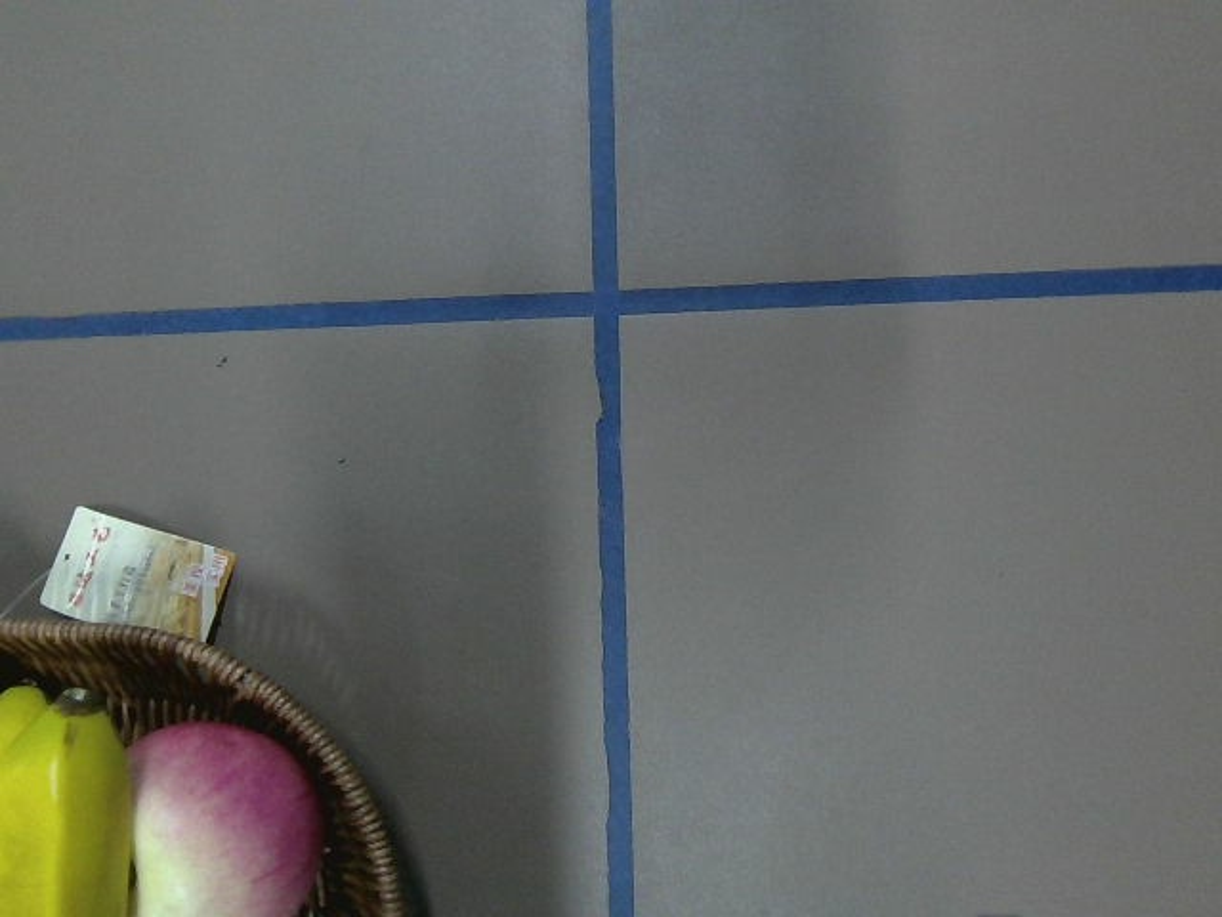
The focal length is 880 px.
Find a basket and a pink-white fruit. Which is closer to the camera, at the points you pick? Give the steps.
Basket: pixel (159, 679), depth ≈ 34.2 cm
Pink-white fruit: pixel (226, 845), depth ≈ 28.2 cm
Depths: 28.2 < 34.2
Closer to the camera: pink-white fruit
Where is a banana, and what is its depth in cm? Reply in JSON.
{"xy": [65, 782], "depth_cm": 25.9}
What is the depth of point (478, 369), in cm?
35.8
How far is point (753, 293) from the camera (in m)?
0.352
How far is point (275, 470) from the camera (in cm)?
36.3
